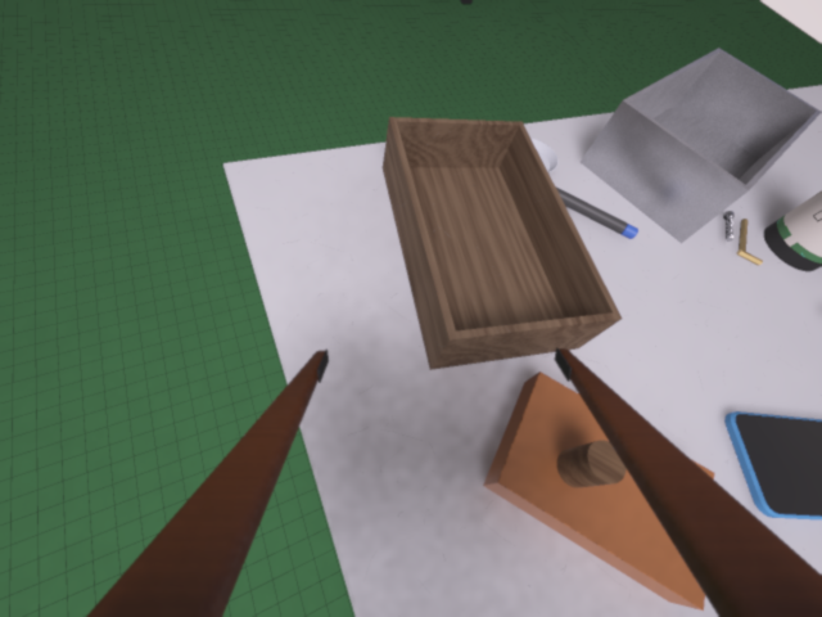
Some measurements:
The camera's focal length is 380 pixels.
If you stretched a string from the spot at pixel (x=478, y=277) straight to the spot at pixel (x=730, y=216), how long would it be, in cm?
approx. 31 cm
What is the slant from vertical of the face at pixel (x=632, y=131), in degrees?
approx. 0 degrees
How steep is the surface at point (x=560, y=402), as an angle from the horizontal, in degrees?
approx. 0 degrees
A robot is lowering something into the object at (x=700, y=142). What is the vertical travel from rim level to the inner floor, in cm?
approx. 7 cm
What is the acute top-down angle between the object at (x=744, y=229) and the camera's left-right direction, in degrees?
approx. 60 degrees
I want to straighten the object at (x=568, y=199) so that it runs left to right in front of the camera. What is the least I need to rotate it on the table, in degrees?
approx. 28 degrees
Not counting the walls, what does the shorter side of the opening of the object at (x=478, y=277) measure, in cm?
approx. 11 cm
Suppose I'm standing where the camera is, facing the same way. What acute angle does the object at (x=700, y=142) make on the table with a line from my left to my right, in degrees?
approx. 41 degrees
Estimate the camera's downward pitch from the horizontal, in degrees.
approx. 59 degrees
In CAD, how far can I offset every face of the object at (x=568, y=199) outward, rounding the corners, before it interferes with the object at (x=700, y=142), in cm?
approx. 4 cm
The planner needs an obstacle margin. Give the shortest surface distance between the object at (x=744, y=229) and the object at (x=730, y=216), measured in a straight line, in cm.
approx. 1 cm
